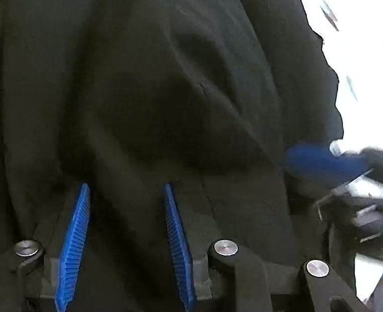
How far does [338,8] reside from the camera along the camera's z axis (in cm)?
75.8

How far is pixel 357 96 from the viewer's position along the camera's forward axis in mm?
625

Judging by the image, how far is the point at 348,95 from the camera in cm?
58.1

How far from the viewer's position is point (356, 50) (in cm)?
74.8

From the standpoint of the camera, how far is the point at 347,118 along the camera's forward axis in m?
0.542

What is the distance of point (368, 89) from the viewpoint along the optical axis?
724 mm
